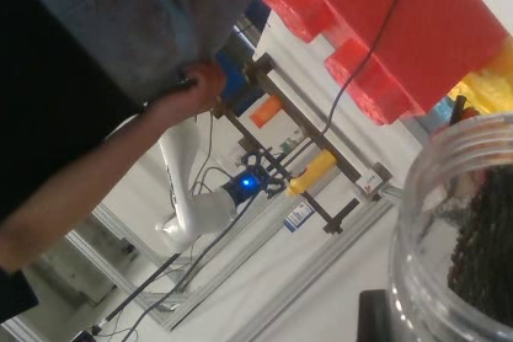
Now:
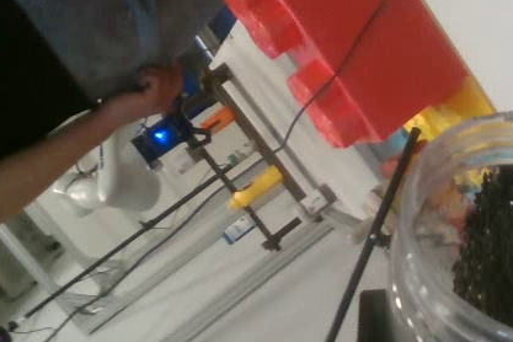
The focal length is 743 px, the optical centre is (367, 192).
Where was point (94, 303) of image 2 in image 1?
[170, 299]
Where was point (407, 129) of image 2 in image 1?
[452, 98]
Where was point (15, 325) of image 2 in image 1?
[98, 329]
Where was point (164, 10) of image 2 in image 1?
[196, 7]
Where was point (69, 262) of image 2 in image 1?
[144, 263]
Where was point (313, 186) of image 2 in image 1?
[366, 165]
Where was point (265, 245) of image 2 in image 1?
[326, 229]
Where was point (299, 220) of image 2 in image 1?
[357, 201]
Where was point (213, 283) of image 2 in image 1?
[281, 271]
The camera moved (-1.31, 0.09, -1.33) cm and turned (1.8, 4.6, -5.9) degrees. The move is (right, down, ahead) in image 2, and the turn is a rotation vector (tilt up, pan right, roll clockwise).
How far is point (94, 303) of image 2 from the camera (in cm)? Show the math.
In image 1: (170, 299)
Lens distortion: small
With the camera's turn undone = (170, 299) rotated by (-1.8, -4.6, 5.9) degrees = (92, 301)
Parallax in x = 92 - 94 = -2 px, too small to triangulate
Depth ≈ 430.7 cm
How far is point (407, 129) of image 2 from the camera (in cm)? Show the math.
In image 1: (452, 98)
Lens distortion: small
With the camera's turn undone = (452, 98) rotated by (-1.8, -4.6, 5.9) degrees = (400, 128)
Parallax in x = 400 - 407 = -7 px, too small to triangulate
Depth ≈ 127.0 cm
